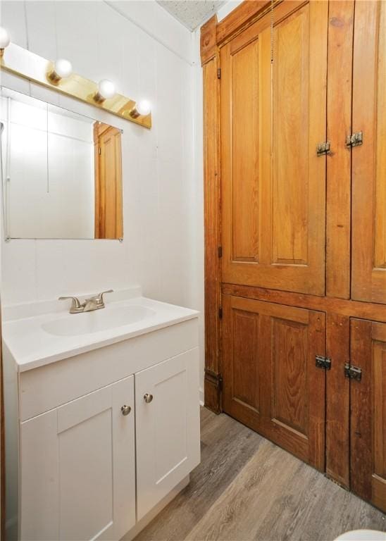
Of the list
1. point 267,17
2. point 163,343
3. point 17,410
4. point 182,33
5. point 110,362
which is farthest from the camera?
point 182,33

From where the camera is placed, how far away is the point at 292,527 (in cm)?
108

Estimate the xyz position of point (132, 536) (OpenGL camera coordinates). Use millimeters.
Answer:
(-238, -1040, -1047)

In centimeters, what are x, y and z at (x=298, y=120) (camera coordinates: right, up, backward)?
(52, 75, -133)

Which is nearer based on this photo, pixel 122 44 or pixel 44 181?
pixel 44 181

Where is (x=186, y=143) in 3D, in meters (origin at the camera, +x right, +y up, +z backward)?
(-0.05, 0.88, -1.85)

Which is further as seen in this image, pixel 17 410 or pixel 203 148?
pixel 203 148

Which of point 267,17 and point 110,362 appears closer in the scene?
point 110,362

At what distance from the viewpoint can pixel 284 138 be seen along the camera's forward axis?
1391 millimetres

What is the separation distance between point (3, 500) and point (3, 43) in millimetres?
1569

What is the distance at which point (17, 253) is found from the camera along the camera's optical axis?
112cm

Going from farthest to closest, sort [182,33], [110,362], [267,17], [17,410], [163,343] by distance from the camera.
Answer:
[182,33]
[267,17]
[163,343]
[110,362]
[17,410]

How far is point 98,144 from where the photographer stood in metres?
1.37

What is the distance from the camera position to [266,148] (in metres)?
1.47

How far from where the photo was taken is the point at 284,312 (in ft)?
4.70

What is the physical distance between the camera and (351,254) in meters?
1.18

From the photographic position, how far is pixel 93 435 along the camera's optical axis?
2.84 feet

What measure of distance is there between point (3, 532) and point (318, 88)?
2.08 metres

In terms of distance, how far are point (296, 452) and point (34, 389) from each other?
4.44 feet

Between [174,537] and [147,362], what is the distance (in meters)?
0.70

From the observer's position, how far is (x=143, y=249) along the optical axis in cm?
161

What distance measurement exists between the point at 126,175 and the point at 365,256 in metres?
1.26

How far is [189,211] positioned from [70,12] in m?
1.16
